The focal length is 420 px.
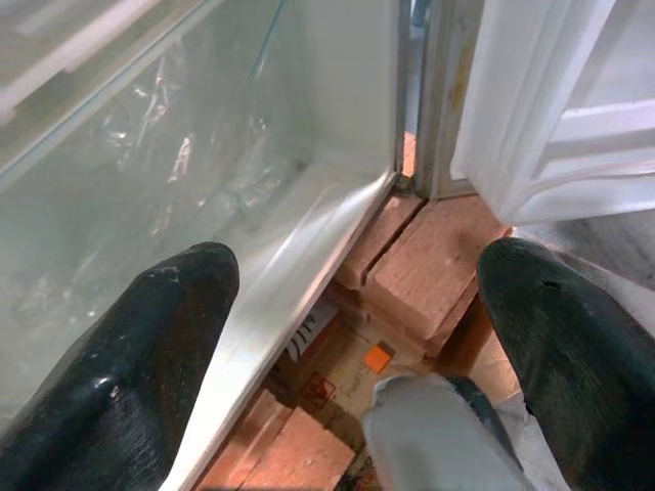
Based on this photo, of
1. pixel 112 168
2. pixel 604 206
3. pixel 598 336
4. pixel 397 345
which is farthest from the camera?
pixel 397 345

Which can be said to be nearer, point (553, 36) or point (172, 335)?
point (172, 335)

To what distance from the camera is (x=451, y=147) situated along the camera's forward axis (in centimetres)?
40.1

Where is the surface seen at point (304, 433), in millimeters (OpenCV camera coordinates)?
(-32, 224, 494)

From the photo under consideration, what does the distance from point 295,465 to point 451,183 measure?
361mm

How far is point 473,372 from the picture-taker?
0.518 metres

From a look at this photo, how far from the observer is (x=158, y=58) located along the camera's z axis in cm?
25.4

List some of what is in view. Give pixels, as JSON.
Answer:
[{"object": "glass crisper drawer", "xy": [154, 174]}]

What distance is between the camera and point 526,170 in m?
0.309

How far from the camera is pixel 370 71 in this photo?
364mm

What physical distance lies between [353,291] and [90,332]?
0.488 metres

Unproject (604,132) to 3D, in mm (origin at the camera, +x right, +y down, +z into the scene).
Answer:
(184, -75, 281)

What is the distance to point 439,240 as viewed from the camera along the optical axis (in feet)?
1.550

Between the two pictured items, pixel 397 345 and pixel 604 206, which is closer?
pixel 604 206

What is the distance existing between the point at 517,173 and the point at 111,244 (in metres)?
0.313

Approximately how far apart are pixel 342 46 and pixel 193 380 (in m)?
0.340

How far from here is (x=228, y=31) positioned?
0.964ft

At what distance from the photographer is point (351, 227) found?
0.424m
